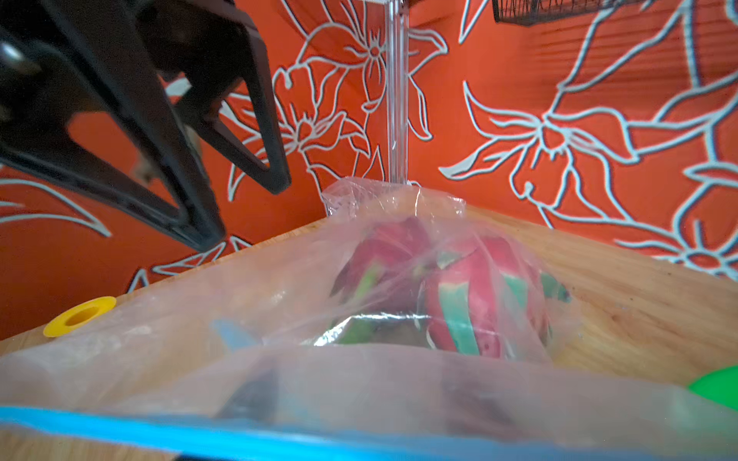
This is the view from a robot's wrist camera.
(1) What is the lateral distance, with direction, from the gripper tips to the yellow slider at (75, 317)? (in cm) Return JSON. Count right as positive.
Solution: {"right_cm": -32.0}
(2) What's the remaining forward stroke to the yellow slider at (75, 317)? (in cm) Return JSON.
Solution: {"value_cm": 14.8}
